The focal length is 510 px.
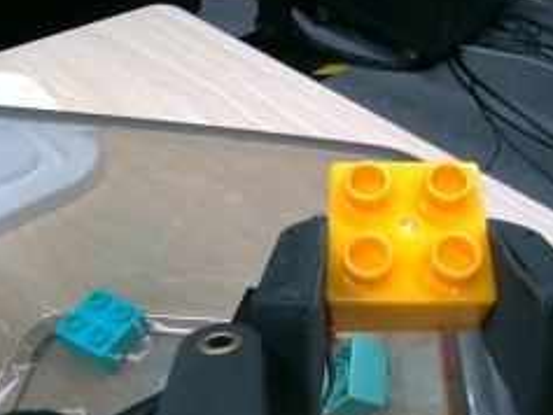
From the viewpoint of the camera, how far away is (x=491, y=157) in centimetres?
142.8

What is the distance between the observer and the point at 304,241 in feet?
0.295

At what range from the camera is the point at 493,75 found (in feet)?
5.732

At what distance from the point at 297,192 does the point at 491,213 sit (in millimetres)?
208

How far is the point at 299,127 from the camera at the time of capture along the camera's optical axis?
45.3 cm

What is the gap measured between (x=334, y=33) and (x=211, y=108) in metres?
1.518

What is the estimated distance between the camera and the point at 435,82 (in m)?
1.695

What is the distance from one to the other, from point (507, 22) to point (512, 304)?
2.330 m

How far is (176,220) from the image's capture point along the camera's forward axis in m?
0.269

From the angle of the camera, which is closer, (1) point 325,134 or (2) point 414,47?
(1) point 325,134

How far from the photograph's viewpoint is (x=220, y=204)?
0.258m

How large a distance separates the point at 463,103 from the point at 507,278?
168.0 cm

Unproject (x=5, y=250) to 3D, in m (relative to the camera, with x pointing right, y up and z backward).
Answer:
(-0.132, -0.022, -0.276)

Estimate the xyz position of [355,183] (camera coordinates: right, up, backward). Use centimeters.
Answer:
(1.7, 0.5, -10.3)

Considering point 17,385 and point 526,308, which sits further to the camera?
point 17,385

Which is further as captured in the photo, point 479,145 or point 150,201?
point 479,145

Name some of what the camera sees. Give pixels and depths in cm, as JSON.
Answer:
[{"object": "teal brick", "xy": [99, 327], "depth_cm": 28.2}, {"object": "yellow-orange brick", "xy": [407, 248], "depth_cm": 9.4}, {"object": "bin", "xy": [162, 197], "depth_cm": 26.0}]

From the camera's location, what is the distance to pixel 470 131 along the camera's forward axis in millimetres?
1509
